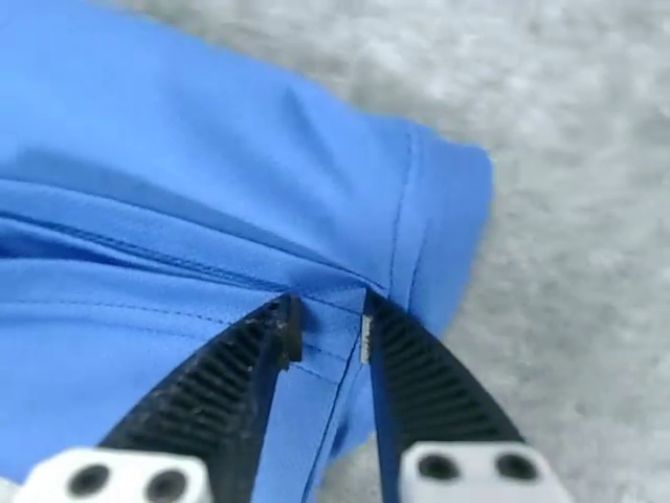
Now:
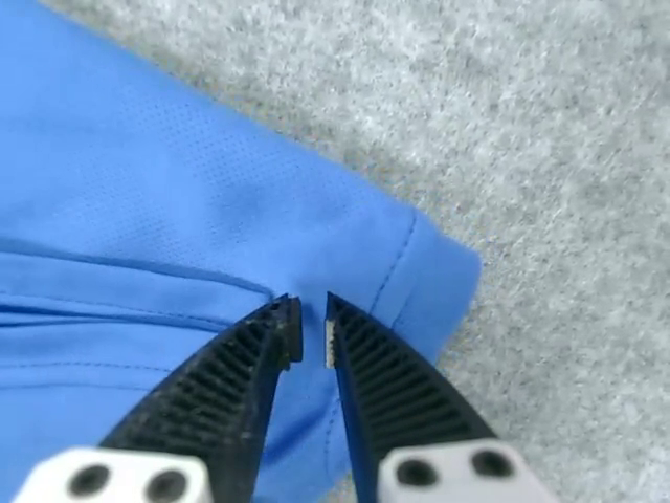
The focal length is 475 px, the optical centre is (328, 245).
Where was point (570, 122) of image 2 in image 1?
[626, 43]
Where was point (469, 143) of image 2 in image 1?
[504, 72]
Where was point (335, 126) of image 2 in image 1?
[346, 59]
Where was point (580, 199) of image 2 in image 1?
[636, 136]
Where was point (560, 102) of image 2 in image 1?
[615, 18]
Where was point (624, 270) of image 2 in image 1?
out of view
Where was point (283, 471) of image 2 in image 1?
[301, 436]
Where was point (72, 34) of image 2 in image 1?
out of view
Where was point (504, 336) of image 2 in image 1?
[542, 296]
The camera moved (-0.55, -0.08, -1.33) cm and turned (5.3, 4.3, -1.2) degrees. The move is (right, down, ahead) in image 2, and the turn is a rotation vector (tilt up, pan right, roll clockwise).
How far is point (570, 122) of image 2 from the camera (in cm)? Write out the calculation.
Match in image 1: (626, 43)
Lens distortion: small
With the camera's turn undone = (626, 43) rotated by (-5.3, -4.3, 1.2) degrees = (573, 106)
Disparity in y = 106 - 122 = -16 px
Pixels from centre = 106 - 245 = -139 px
Depth = (focal length * move down - pixels from centre * move ahead) / disparity = (475 * (-0.08) - (-139) * (-1.33)) / (-16) = (-38 - 184.87) / (-16) = -222.87 / (-16) = 13.9 cm
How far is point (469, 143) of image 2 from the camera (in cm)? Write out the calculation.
Match in image 1: (504, 72)
Lens distortion: small
With the camera's turn undone = (504, 72) rotated by (-5.3, -4.3, 1.2) degrees = (463, 127)
Disparity in y = 127 - 143 = -16 px
Pixels from centre = 127 - 245 = -118 px
Depth = (focal length * move down - pixels from centre * move ahead) / disparity = (475 * (-0.08) - (-118) * (-1.33)) / (-16) = (-38 - 156.94) / (-16) = -194.94 / (-16) = 12.2 cm
